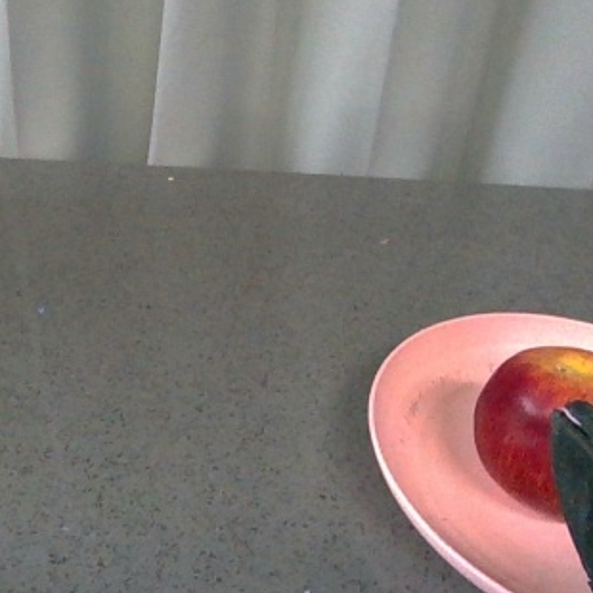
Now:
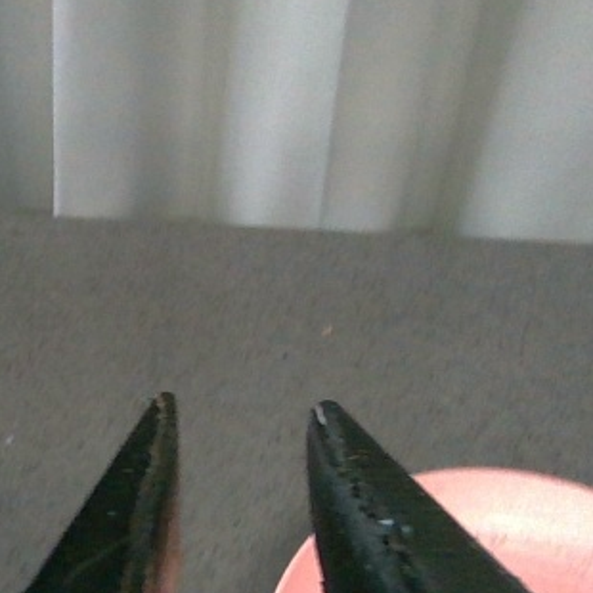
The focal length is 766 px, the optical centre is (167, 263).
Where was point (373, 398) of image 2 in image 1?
[425, 285]
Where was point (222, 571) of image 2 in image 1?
[326, 383]
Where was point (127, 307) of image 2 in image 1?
[221, 226]
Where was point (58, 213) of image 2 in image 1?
[152, 163]
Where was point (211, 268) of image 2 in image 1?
[284, 202]
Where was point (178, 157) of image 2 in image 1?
[253, 116]
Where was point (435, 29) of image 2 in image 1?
[466, 9]
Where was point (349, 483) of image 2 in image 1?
on the gripper
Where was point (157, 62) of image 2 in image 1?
[243, 34]
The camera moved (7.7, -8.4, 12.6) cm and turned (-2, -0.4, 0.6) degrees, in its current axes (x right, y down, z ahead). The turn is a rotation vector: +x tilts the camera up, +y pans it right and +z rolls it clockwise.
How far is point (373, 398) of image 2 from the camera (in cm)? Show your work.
Same point in image 1: (425, 285)
Lens distortion: small
Without the rotation = (425, 285) rotated by (2, 0.4, -0.6) degrees = (431, 256)
Parallax in y = 256 − 398 = -142 px
Pixels from centre = 256 − 263 = -7 px
Depth = (focal length × move down − pixels from centre × move ahead) / parallax = (766 × (-8.4) − (-7) × 12.6) / (-142) = (-6434.4 − (-88.2)) / (-142) = -6346.2 / (-142) = 44.7 cm
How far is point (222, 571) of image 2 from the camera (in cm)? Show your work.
Same point in image 1: (326, 383)
Lens distortion: small
Without the rotation = (326, 383) rotated by (2, 0.4, -0.6) degrees = (332, 354)
Parallax in y = 354 − 571 = -217 px
Pixels from centre = 354 − 263 = 91 px
Depth = (focal length × move down − pixels from centre × move ahead) / parallax = (766 × (-8.4) − 91 × 12.6) / (-217) = (-6434.4 − 1146.6) / (-217) = -7581 / (-217) = 34.9 cm
